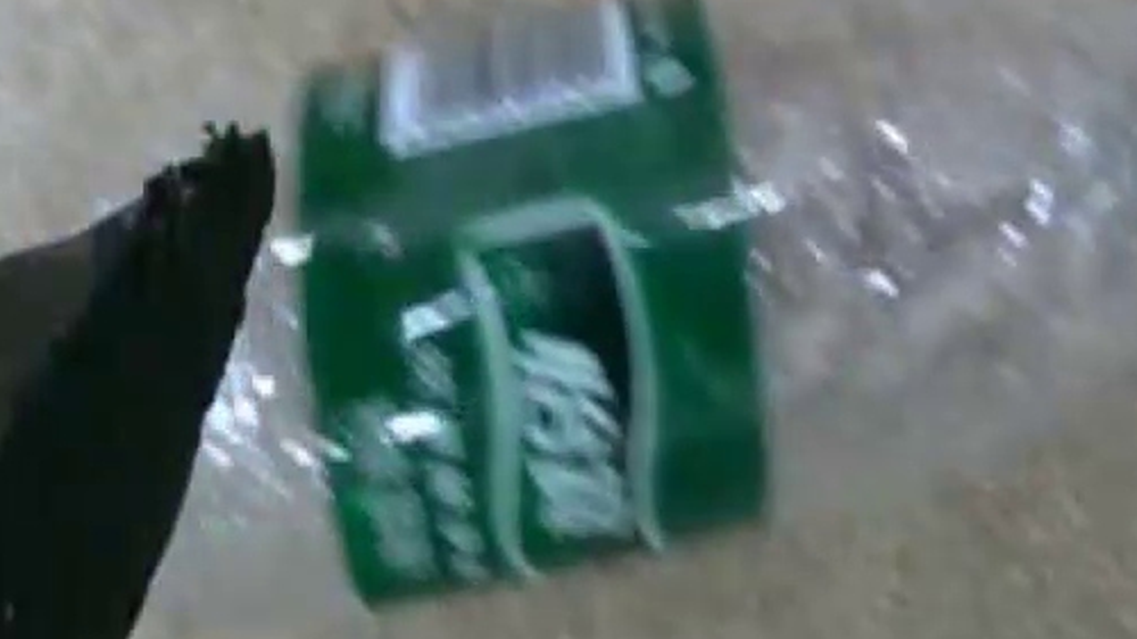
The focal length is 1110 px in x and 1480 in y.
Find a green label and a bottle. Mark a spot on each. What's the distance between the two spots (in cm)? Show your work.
Green label: pixel (524, 280), depth ~ 12.8 cm
Bottle: pixel (653, 269), depth ~ 12.9 cm
Offset in the image plane ~ 1.5 cm
Depth offset = 12.9 - 12.8 = 0.1 cm
Straight-line distance = sqrt(offset in the image plane**2 + depth offset**2) = sqrt(1.5**2 + 0.1**2) = 1.5 cm
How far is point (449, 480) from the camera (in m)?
0.13
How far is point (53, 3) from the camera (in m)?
0.19
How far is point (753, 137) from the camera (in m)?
0.13
